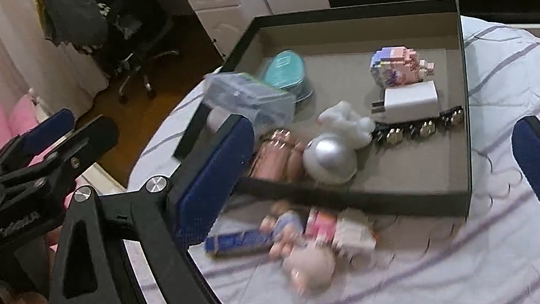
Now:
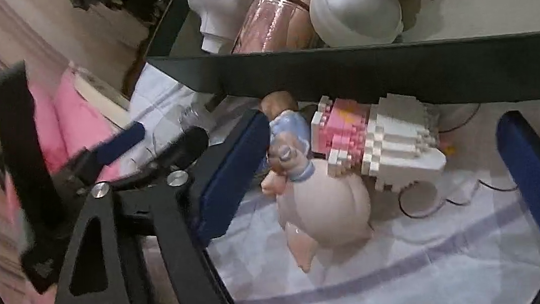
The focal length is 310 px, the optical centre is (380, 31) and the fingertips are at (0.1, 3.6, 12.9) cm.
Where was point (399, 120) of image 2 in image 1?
[353, 222]
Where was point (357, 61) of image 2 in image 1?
[331, 191]
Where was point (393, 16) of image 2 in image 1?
[352, 164]
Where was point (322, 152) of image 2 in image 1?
[311, 236]
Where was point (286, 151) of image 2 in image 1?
[292, 234]
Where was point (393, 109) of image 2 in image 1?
[350, 216]
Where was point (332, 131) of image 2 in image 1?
[318, 226]
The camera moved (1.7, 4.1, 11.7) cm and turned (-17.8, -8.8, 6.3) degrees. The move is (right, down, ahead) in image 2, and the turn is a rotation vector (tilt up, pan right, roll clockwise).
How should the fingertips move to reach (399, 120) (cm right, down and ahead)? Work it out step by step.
In image 1: (353, 222)
Lens distortion: too large to triangulate
Depth ~ 11.3 cm
Right of the camera ~ 0.7 cm
Down from the camera ~ 3.4 cm
Offset = (right, down, depth) - fingertips = (0.7, 3.4, 11.3) - (0.1, 3.6, 12.9) = (0.6, -0.2, -1.6) cm
Is that point where the fingertips would close? yes
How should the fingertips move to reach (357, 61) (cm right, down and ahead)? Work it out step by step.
In image 1: (331, 191)
Lens distortion: too large to triangulate
Depth ~ 11.1 cm
Right of the camera = (x - centre x) * depth / focal length = (357 - 380) * 11.1 / 310 = -0.8 cm
Down from the camera = (y - centre y) * depth / focal length = (61 - 31) * 11.1 / 310 = 1.1 cm
Offset = (right, down, depth) - fingertips = (-0.8, 1.1, 11.1) - (0.1, 3.6, 12.9) = (-0.9, -2.5, -1.8) cm
Is that point where the fingertips would close? no
